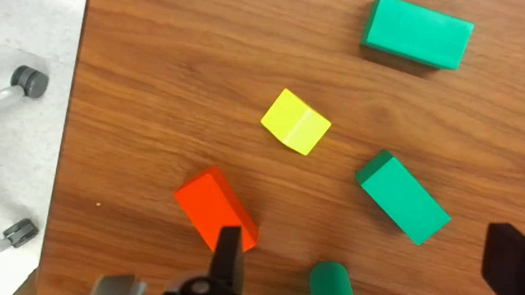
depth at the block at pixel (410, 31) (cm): 28.2
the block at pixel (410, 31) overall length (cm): 6.4
